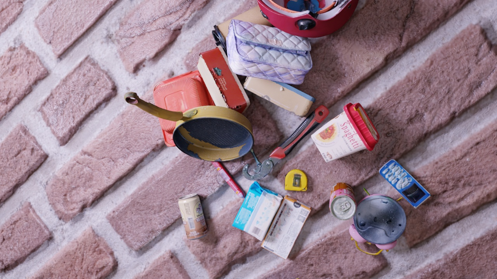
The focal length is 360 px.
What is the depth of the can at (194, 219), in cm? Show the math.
Endpoints: (187, 194), (198, 238)
True size ≈ 12.3 cm
Apparent size = √((198 − 187)² + (238 − 194)²) = 45 px
Distance = focal length × true size ÷ apparent size = 360 × 12.3 ÷ 45 = 98.4 cm
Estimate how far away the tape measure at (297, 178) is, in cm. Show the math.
Endpoints: (284, 180), (307, 180)
True size ≈ 5.8 cm
Apparent size = 307 − 284 = 23 px
Distance = focal length × true size ÷ apparent size = 360 × 5.8 ÷ 23 = 90.8 cm
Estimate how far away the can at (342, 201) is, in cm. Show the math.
Endpoints: (342, 182), (342, 220)
True size ≈ 8.8 cm
Apparent size = 220 − 182 = 38 px
Distance = focal length × true size ÷ apparent size = 360 × 8.8 ÷ 38 = 83.4 cm
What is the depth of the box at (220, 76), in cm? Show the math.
Endpoints: (208, 50), (240, 112)
True size ≈ 17.4 cm
Apparent size = √((240 − 208)² + (112 − 50)²) = 70 px
Distance = focal length × true size ÷ apparent size = 360 × 17.4 ÷ 70 = 89.5 cm
